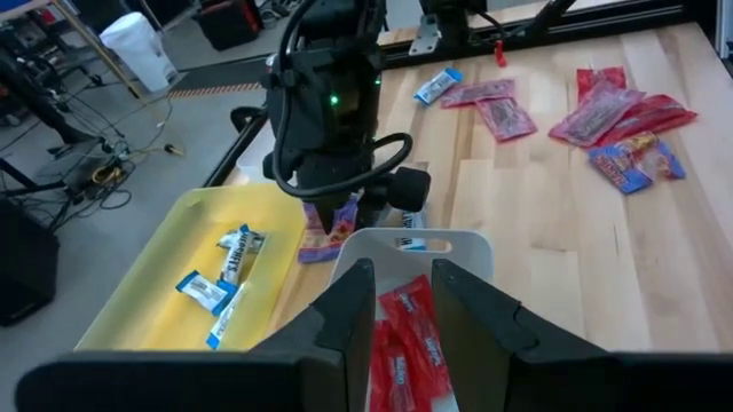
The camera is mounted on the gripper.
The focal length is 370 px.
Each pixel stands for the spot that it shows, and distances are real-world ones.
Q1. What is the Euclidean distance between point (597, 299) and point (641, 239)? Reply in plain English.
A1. Close to 8.0 cm.

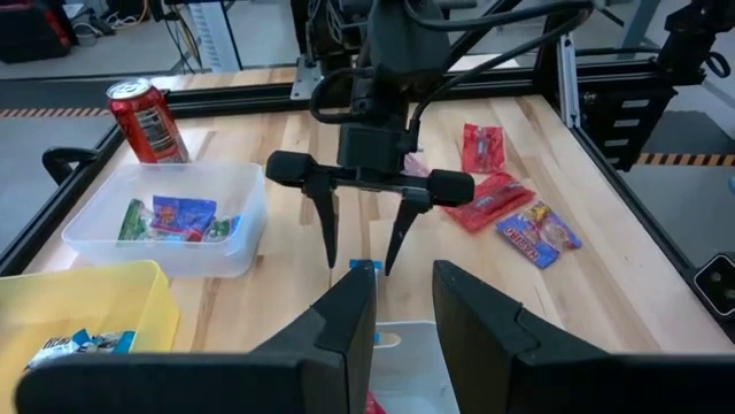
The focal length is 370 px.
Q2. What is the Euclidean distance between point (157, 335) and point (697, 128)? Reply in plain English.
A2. Close to 260.9 cm.

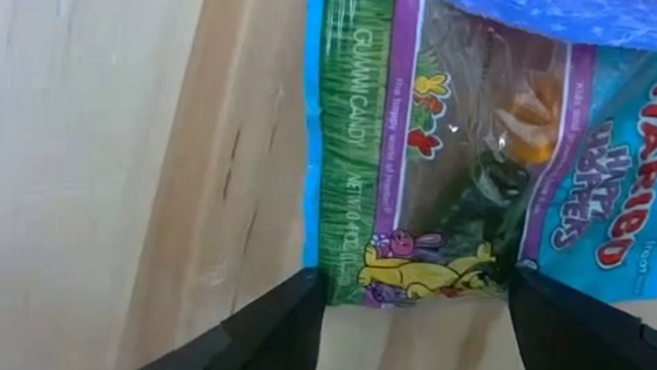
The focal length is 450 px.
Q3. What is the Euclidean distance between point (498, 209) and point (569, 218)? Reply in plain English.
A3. Close to 1.7 cm.

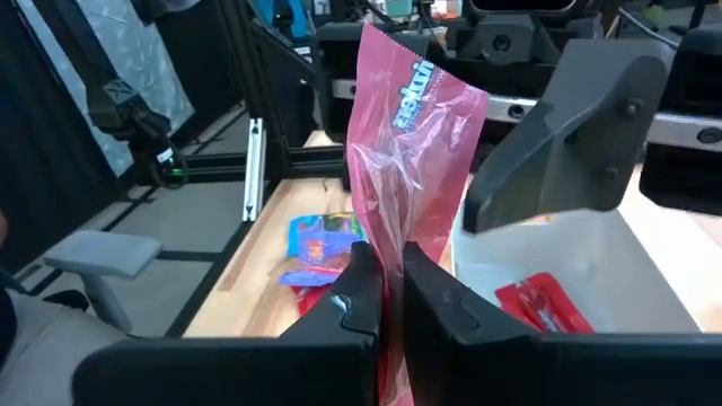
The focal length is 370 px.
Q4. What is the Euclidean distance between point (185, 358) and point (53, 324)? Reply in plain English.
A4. Close to 74.3 cm.

